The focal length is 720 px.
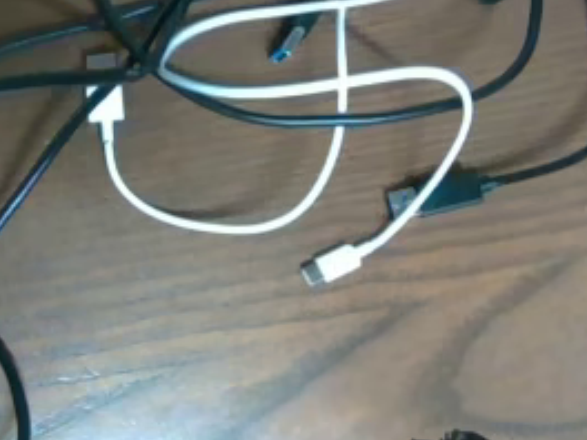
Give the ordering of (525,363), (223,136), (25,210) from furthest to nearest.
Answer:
(525,363), (223,136), (25,210)

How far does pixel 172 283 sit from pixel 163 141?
0.057 metres

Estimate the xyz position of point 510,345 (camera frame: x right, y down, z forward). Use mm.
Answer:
(92, 55, 335)

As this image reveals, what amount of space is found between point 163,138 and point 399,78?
0.360 feet

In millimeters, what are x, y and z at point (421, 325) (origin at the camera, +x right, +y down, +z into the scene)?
(52, 45, 320)

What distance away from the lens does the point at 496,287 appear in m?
0.336

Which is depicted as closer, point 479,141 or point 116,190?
point 116,190

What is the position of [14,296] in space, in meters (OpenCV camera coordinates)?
(-0.104, 0.029, 0.258)

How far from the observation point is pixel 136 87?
284mm

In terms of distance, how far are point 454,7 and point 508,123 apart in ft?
0.189

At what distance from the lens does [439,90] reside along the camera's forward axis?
336mm

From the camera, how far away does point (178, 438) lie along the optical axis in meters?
0.276

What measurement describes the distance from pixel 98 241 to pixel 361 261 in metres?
0.110

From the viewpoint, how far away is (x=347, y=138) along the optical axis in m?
0.317

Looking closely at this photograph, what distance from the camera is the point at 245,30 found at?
11.99 inches

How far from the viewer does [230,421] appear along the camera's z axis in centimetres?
28.4

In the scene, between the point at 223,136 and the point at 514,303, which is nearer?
the point at 223,136

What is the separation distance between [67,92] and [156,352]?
108 mm

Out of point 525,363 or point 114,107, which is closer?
point 114,107

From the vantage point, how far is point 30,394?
0.841ft

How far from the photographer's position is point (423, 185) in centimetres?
32.7

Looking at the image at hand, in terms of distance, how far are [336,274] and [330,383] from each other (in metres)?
0.044

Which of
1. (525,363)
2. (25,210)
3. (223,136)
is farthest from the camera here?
(525,363)
